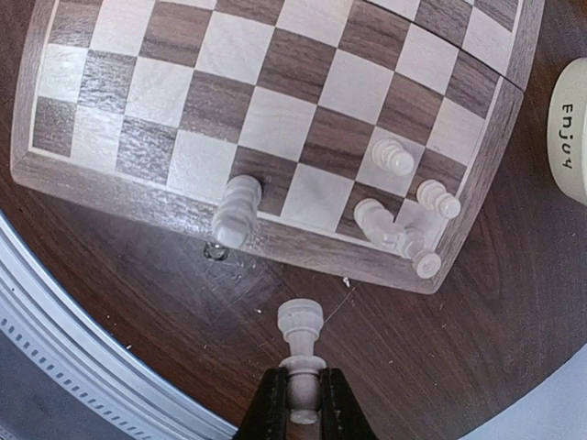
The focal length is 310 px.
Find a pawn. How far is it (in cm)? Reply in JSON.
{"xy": [235, 217], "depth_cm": 10.8}
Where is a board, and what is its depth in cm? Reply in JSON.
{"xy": [161, 100], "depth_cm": 13.3}
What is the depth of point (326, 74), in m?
0.136
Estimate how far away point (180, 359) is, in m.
0.224
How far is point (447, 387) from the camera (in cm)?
27.1
